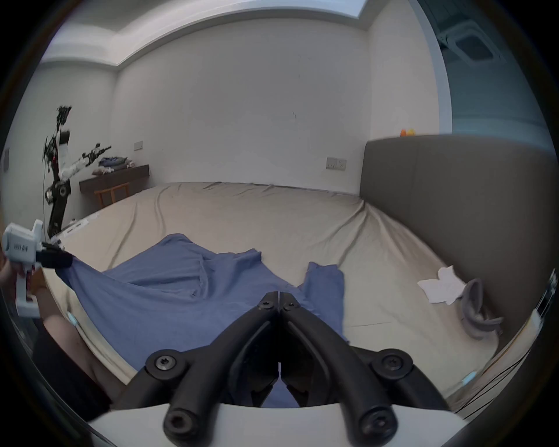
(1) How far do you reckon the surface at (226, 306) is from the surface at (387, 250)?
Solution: Approx. 0.549 m.
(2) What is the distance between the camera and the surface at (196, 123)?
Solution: Approx. 1.268 m.
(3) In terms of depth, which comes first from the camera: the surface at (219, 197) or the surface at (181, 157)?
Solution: The surface at (219, 197).
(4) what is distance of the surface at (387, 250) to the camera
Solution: Approx. 0.514 m.
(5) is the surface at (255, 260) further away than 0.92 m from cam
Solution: No.
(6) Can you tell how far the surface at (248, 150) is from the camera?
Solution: Approx. 1.357 m.
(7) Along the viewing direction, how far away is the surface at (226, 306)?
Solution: Approx. 0.294 m.
